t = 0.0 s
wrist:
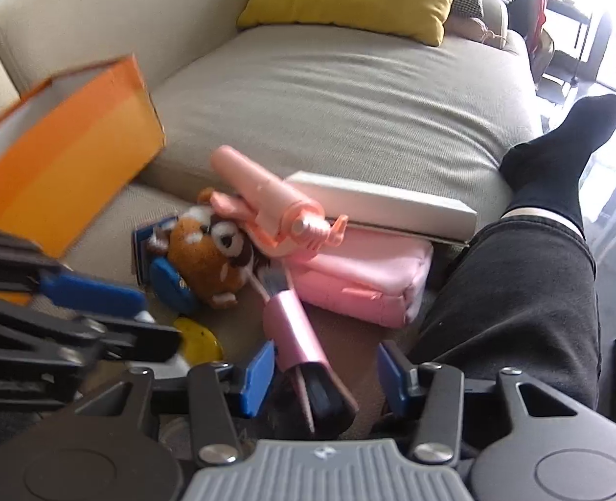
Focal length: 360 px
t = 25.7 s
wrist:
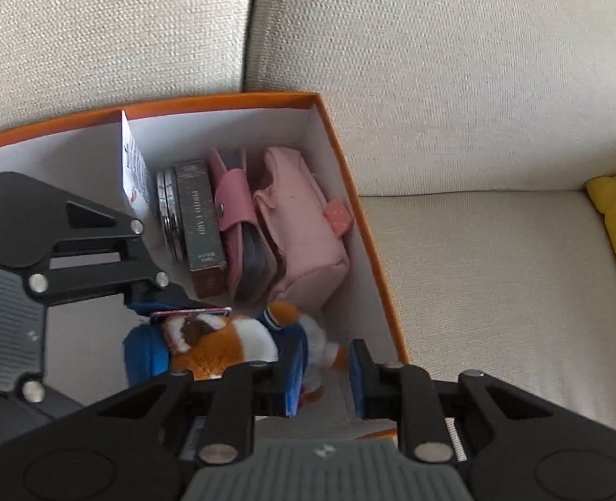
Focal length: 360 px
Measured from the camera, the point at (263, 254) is 224 mm away.
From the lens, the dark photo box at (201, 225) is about 235 mm away.
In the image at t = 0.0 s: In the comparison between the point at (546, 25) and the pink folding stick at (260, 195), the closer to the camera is the pink folding stick at (260, 195).
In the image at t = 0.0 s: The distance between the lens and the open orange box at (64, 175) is 277 mm.
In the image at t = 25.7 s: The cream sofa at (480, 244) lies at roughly 351 mm from the camera.
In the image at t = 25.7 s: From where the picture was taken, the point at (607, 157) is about 359 mm away.
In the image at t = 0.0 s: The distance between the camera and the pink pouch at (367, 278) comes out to 234 mm.
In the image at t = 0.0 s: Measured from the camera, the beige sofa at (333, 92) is 445 mm away.
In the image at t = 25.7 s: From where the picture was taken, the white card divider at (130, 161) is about 203 mm away.
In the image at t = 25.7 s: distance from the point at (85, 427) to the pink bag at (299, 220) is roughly 178 mm
